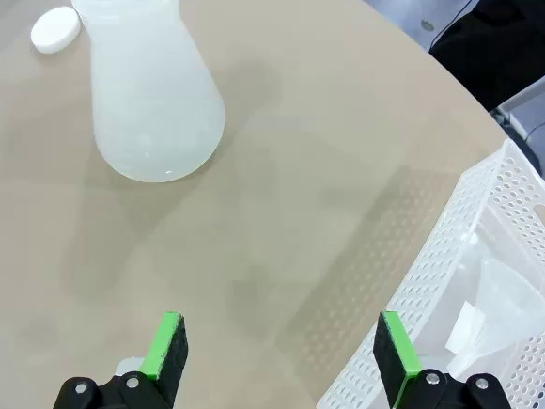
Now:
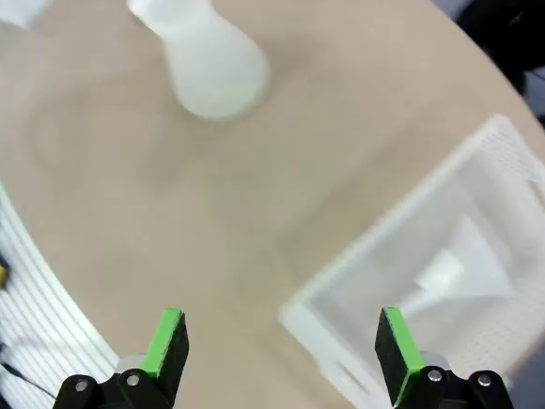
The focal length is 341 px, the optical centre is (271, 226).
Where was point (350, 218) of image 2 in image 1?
[362, 294]
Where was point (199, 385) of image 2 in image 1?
out of view
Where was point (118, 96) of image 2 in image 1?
[21, 162]
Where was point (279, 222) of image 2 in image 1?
[274, 318]
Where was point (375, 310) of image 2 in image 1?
hidden
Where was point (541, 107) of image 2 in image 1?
hidden
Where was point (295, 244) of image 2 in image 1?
[300, 343]
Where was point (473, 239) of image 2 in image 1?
[487, 282]
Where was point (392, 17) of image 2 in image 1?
[363, 41]
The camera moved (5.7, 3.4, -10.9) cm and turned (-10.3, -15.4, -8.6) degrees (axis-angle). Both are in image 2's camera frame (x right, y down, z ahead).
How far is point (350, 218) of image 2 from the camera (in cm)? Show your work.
In image 1: (362, 294)
Lens distortion: small
With the camera's turn undone = (362, 294) rotated by (10.3, 15.4, 8.6) degrees = (459, 257)
Disparity in x = 459 - 350 = 109 px
Pixels from centre = 459 - 271 = 188 px
Depth = (focal length * move right - pixels from centre * move ahead) / disparity = (341 * 5.7 - 188 * (-10.9)) / 109 = (1943.7 - (-2049.2)) / 109 = 3992.9 / 109 = 36.6 cm
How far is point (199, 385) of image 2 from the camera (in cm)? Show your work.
In image 1: out of view, so can't triangulate
Depth: about 38.5 cm
